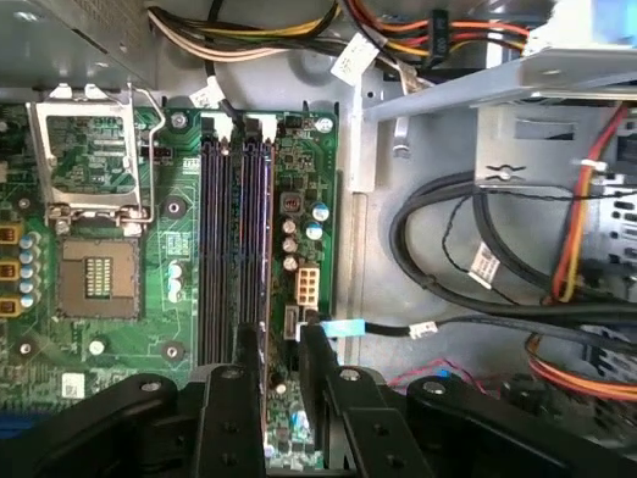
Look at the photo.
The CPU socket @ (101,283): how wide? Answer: 4.0 cm or so.
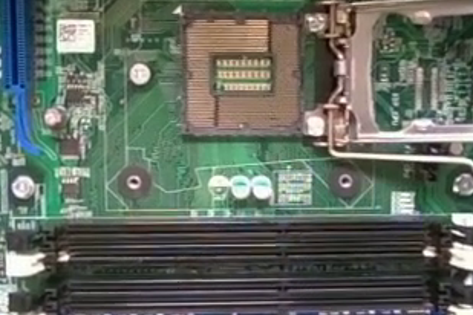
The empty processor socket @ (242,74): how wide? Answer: 4.0 cm or so.
